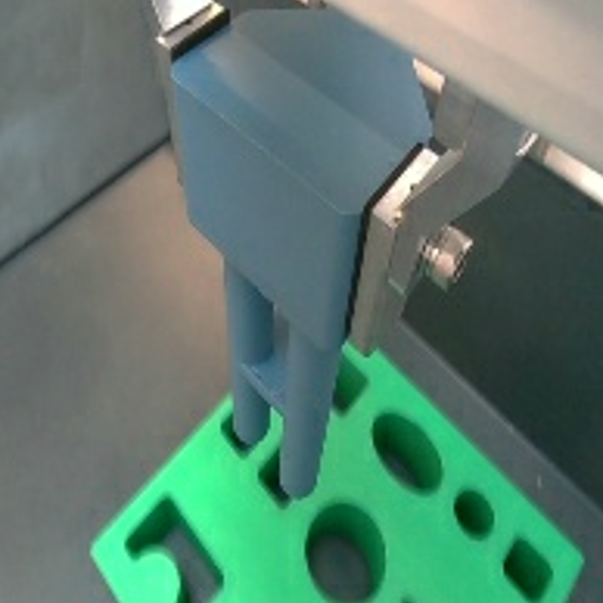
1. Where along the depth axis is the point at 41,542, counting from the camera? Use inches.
13.6 inches.
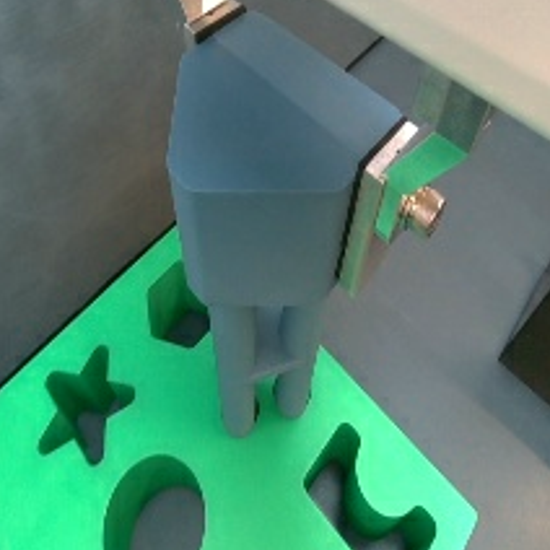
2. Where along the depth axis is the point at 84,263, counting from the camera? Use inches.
12.6 inches.
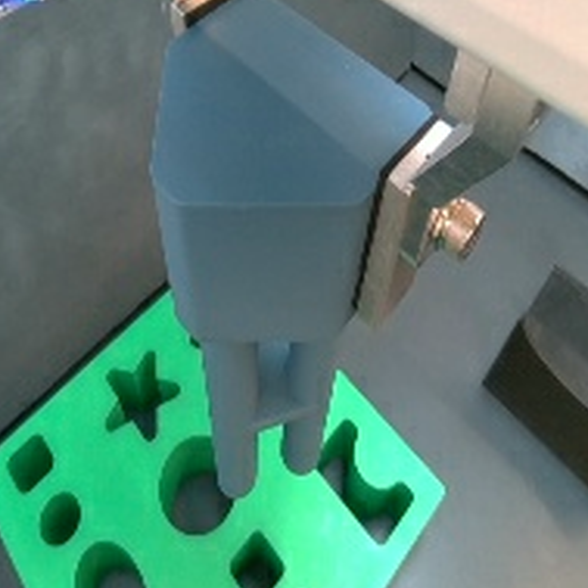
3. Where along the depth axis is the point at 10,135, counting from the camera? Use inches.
14.1 inches.
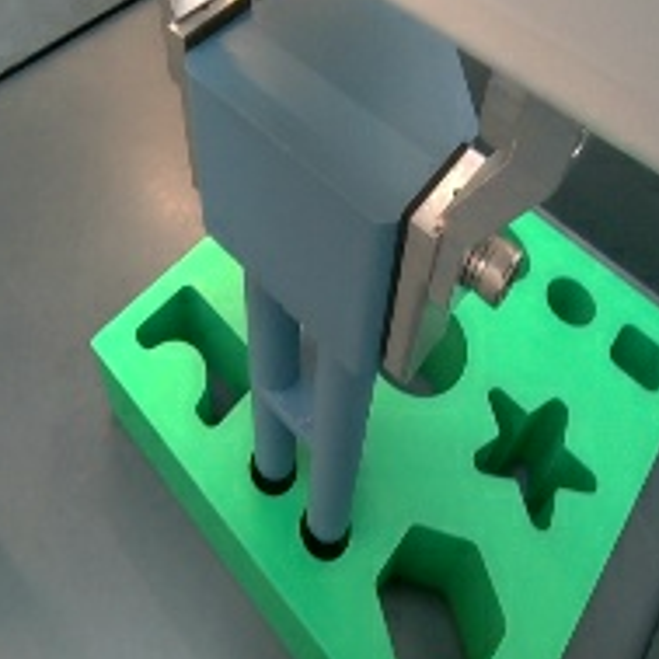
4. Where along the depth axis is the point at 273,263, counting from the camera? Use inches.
5.7 inches.
